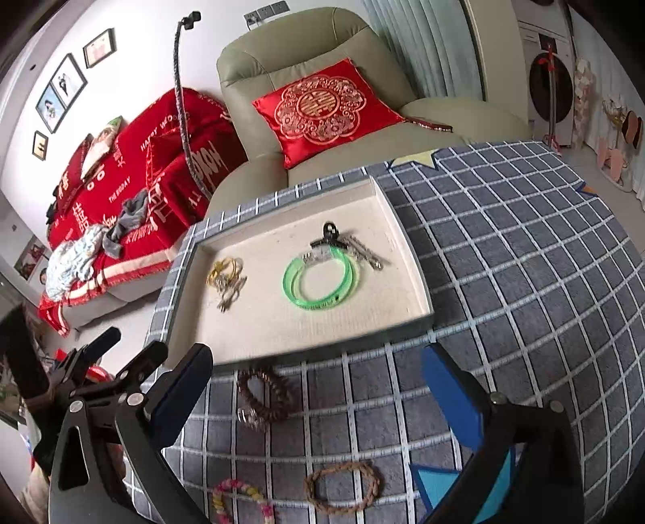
Q1. In the actual world, the surface at (462, 315) is how far from the silver hairpin at (367, 256)?
A1. 11.6 centimeters

Q2. Depth of the silver hairpin at (367, 256) from the viewer?
A2. 25.9 centimeters

Q3. What is the distance between the surface at (291, 298) and the surface at (306, 377), measured point to point?
A3. 8.2 centimeters

Q4. Quick one: depth of the surface at (462, 315)?
A4. 19.0 centimeters

Q5. Length of the straight line joining the surface at (346, 205) and the surface at (361, 311)?
A5. 16.5 centimeters

Q6. What's the camera's distance to the surface at (346, 205)?
A6. 33.2 centimeters

Q7. Of the surface at (306, 377) and the surface at (291, 298), which is a longer way from the camera?
A7. the surface at (291, 298)

